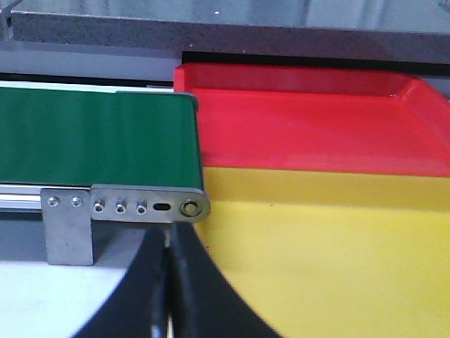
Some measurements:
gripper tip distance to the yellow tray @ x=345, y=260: 269 mm
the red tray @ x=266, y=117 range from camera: 545 mm
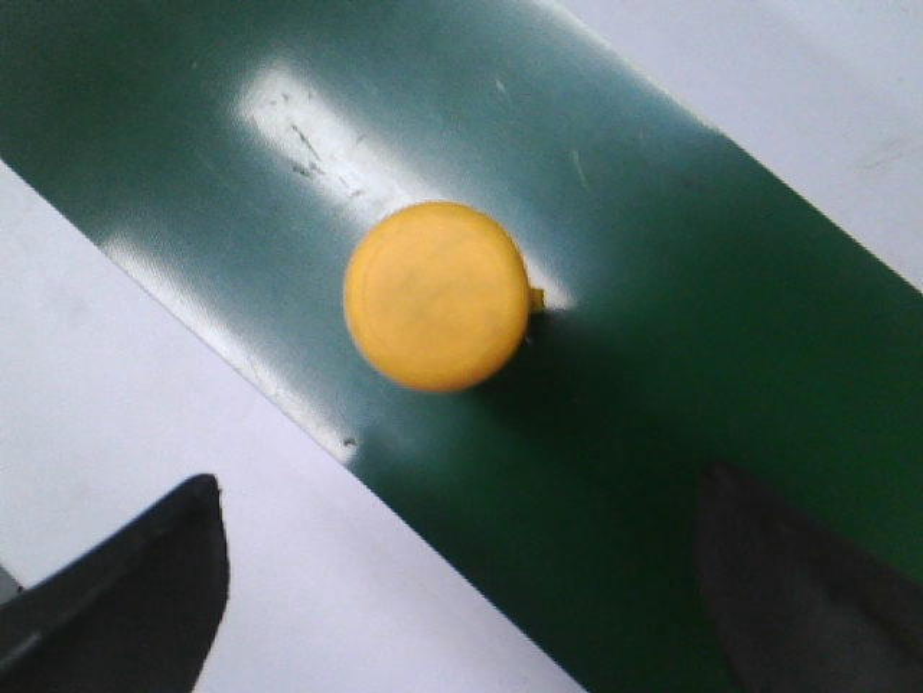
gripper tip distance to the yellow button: 41 mm
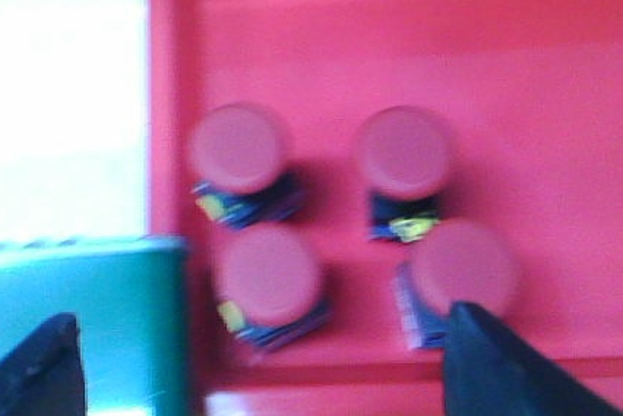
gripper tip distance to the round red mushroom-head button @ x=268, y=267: 141 mm
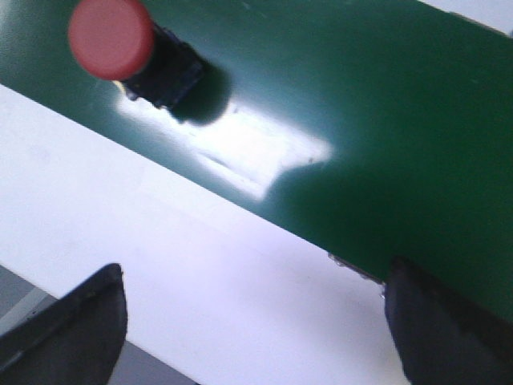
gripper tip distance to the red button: 124 mm
